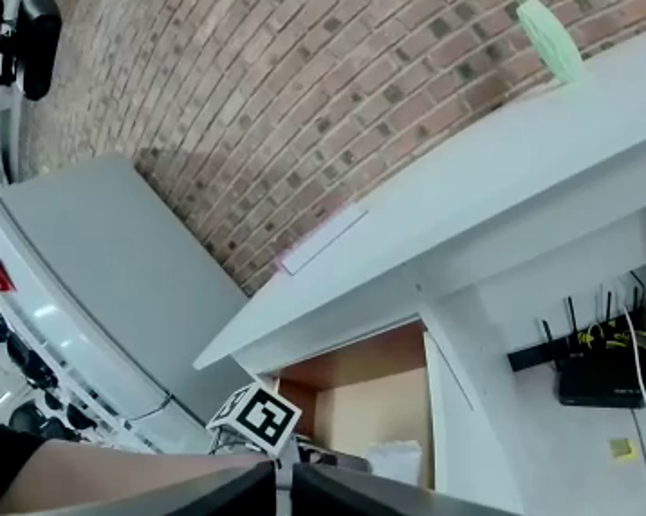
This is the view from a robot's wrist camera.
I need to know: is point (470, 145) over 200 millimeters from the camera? Yep
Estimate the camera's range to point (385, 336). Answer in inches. In this image, the depth of point (385, 336) is roughly 13.0 inches.
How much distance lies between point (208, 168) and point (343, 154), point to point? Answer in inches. distance from point (208, 168) to point (343, 154) is roughly 19.6 inches
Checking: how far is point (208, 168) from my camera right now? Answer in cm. Along the camera's viewing axis, point (208, 168) is 96.8 centimeters out.
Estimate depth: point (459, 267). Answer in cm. In camera coordinates, point (459, 267) has a depth of 25.2 centimeters.
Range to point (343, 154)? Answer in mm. In camera coordinates, point (343, 154) has a depth of 821 millimeters.
